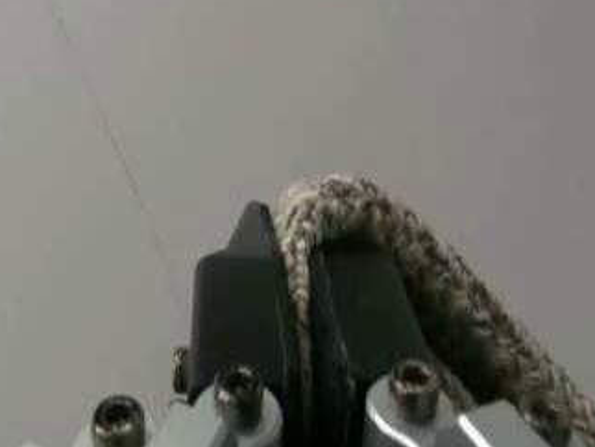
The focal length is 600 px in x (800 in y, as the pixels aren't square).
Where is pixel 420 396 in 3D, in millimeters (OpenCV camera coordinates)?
(18, 19, 91)

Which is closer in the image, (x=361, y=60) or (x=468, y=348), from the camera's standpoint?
(x=468, y=348)

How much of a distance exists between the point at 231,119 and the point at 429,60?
0.233 metres

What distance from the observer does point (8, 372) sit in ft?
1.809

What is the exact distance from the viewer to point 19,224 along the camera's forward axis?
0.581 metres

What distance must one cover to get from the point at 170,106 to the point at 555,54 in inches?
17.60

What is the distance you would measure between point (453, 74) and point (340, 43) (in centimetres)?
13.1

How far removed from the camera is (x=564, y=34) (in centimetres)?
74.6

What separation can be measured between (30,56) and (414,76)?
425 mm

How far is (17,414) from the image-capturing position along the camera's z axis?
547mm

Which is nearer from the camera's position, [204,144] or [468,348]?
[468,348]

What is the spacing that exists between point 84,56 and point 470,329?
58.3cm

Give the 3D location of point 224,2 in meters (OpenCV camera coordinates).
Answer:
(-0.084, -0.185, 0.673)

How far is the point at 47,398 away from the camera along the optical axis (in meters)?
0.555

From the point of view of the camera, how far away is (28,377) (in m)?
0.555

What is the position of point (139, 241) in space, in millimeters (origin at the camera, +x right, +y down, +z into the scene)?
(-164, 14, 603)

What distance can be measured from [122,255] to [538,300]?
0.445 meters

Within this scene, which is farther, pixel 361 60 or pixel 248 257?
pixel 361 60

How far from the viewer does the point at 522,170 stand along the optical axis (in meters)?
0.703

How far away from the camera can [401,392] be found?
0.299 feet

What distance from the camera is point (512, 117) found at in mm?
713
